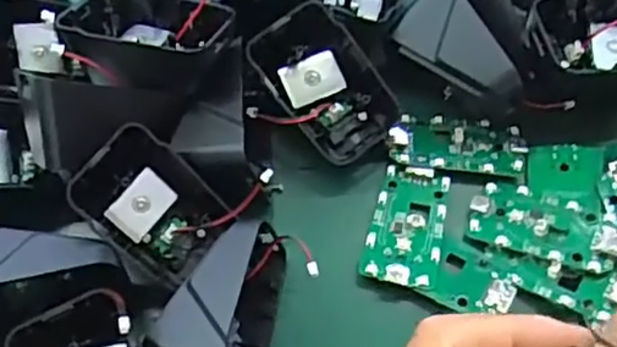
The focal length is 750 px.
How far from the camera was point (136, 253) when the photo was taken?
0.314 meters

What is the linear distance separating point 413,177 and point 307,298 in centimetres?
7.3

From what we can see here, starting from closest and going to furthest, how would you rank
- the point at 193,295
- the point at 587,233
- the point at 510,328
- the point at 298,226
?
the point at 510,328 < the point at 193,295 < the point at 587,233 < the point at 298,226

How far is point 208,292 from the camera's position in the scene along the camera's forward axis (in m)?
0.280

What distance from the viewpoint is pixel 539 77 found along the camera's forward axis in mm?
360

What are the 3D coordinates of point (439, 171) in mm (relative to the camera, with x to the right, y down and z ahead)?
(59, -1, 339)

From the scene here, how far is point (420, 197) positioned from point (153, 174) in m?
0.118

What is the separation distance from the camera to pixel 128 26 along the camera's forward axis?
0.336 m

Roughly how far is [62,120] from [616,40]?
0.830ft

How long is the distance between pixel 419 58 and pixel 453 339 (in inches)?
7.19

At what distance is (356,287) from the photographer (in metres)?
0.335

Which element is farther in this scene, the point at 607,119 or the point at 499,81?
the point at 607,119

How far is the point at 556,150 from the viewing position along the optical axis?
0.343 meters

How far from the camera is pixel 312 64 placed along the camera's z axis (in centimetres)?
34.7

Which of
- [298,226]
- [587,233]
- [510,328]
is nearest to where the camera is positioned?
[510,328]

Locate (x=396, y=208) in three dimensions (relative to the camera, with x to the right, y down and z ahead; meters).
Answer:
(0.039, 0.015, 0.332)

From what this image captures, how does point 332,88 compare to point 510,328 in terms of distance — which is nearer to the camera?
point 510,328

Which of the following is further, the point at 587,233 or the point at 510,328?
the point at 587,233

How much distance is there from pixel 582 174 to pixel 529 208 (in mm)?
30

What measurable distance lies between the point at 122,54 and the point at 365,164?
0.394 feet

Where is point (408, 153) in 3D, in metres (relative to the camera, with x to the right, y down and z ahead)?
(0.046, -0.009, 0.340)

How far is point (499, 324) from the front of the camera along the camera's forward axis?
18.7cm

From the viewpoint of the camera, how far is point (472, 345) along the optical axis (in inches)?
7.28
